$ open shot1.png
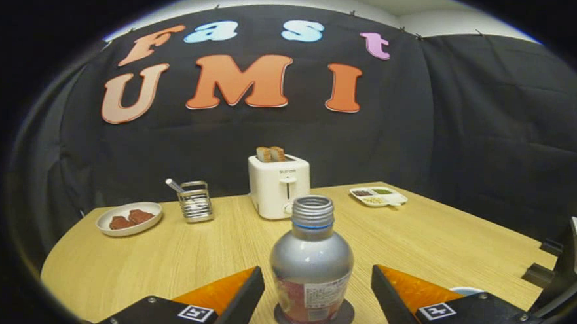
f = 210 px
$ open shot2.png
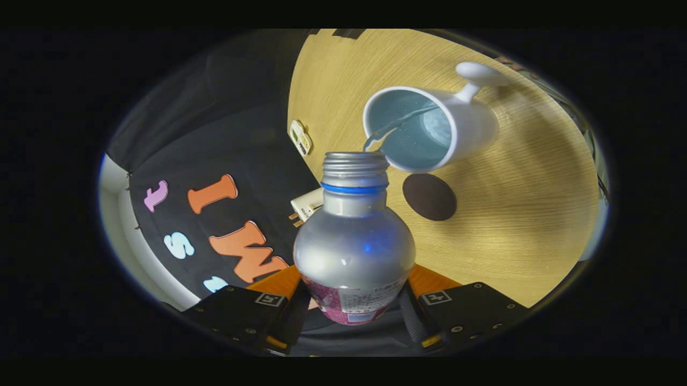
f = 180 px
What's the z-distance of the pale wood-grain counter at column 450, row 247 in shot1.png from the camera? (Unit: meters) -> The pale wood-grain counter at column 450, row 247 in shot1.png is at a depth of 0.277 m.
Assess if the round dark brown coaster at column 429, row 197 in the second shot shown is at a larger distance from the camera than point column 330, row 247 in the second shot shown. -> yes
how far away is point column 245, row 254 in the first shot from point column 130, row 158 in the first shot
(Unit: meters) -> The actual distance between point column 130, row 158 in the first shot and point column 245, row 254 in the first shot is close to 0.541 m.
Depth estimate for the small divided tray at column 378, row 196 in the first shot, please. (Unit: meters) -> Relative to the camera, the small divided tray at column 378, row 196 in the first shot sits at a depth of 0.524 m.
